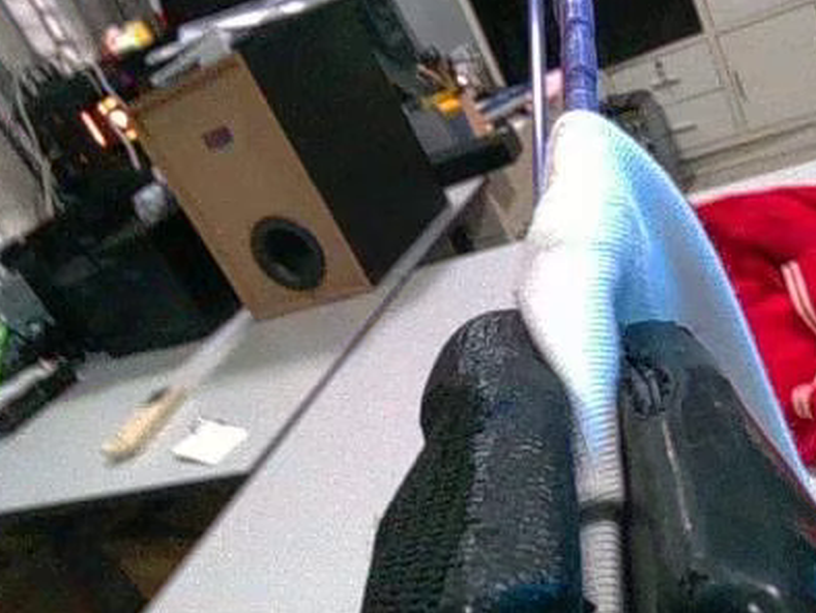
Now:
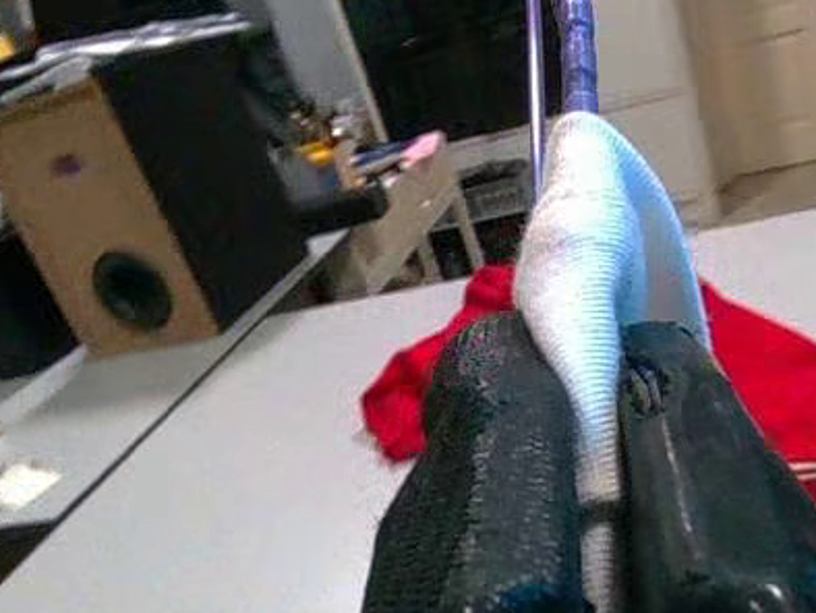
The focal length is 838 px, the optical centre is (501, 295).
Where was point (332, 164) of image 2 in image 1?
[461, 113]
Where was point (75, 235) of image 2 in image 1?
[231, 204]
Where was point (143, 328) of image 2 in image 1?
[301, 288]
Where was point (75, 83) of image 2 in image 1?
[219, 59]
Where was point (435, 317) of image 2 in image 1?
hidden
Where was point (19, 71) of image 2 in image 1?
[165, 52]
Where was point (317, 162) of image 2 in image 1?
[447, 112]
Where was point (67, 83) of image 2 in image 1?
[211, 59]
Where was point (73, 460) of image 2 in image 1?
[255, 416]
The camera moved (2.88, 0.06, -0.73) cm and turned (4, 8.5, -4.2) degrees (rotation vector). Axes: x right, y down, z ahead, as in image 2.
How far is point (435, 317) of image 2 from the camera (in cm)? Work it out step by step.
In image 1: hidden, so can't triangulate
Depth ≈ 88.2 cm
